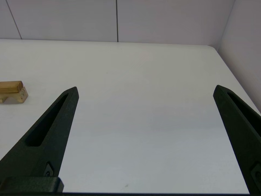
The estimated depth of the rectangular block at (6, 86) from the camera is 37.2 centimeters.
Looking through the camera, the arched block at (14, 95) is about 38.3 centimeters away.
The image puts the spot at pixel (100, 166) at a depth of 28.2 centimeters.
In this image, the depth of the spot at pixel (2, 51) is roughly 60.5 centimeters.
